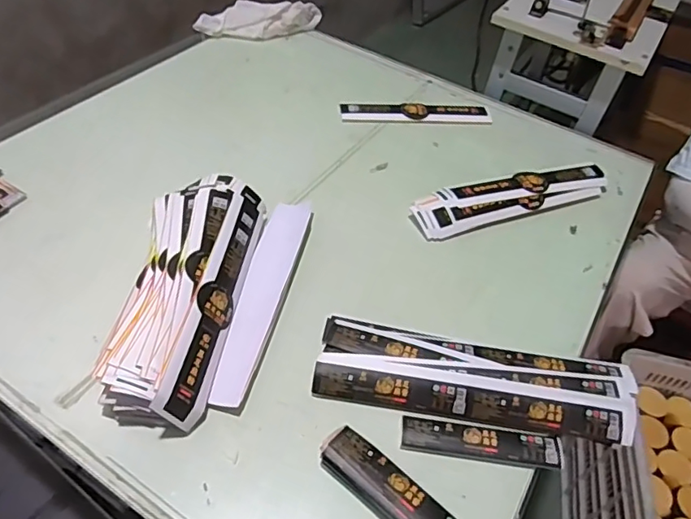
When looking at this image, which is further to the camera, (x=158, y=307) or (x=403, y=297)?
(x=403, y=297)

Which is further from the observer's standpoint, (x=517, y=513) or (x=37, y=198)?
(x=37, y=198)

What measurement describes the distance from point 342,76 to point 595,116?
515 mm

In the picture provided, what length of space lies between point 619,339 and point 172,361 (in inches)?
37.12

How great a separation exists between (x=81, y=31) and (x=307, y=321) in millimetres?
1082

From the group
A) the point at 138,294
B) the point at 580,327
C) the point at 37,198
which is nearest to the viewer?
the point at 138,294

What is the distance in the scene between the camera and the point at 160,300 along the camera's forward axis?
63.6 centimetres

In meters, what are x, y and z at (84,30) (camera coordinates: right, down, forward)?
(-0.647, -0.568, 1.341)

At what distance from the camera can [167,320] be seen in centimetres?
62.0

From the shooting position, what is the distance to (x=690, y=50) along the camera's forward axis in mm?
1561

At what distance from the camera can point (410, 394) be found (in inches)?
25.07

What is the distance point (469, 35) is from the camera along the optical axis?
2499mm

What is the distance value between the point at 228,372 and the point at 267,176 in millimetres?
372

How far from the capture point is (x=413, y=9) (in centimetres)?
241.6

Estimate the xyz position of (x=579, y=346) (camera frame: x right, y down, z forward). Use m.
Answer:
(0.313, 0.117, 0.722)

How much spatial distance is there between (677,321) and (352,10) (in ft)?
5.61

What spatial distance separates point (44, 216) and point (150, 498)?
464 millimetres

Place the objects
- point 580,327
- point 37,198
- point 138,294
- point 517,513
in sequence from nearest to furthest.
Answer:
1. point 517,513
2. point 138,294
3. point 580,327
4. point 37,198

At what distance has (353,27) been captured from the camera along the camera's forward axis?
7.492 ft

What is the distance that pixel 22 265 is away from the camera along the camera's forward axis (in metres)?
0.75

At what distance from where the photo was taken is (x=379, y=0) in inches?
88.94

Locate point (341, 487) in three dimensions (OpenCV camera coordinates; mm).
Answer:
(-4, 243, 574)
